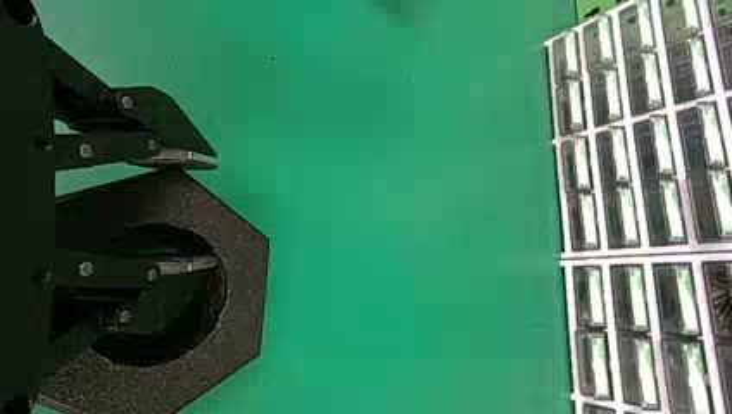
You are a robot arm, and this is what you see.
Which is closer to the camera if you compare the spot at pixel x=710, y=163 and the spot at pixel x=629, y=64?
The spot at pixel x=710, y=163
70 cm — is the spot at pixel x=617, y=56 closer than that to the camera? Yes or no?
Yes
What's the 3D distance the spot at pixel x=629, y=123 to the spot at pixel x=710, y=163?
Approx. 9.3 cm
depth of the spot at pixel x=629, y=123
Approx. 44.6 cm
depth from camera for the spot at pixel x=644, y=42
Approx. 44.9 cm
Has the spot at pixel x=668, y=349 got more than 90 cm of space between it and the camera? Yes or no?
No
